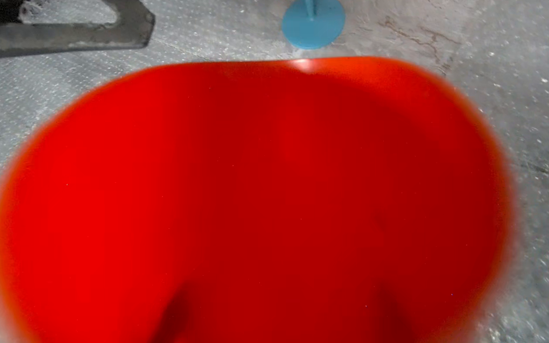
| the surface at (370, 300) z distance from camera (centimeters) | 8.4 |
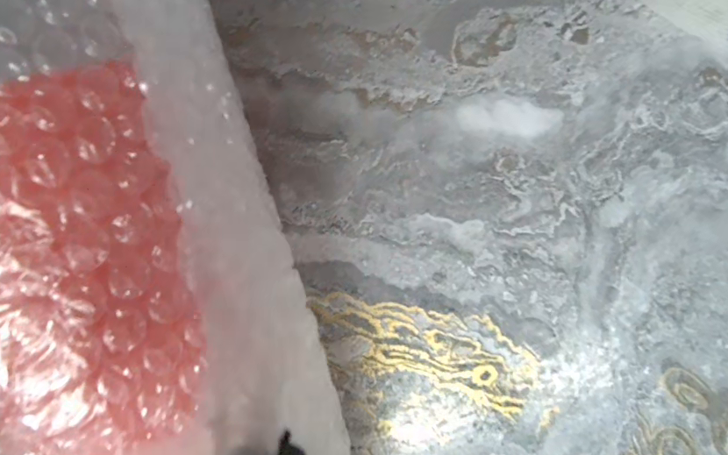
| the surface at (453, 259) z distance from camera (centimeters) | 21.5 |
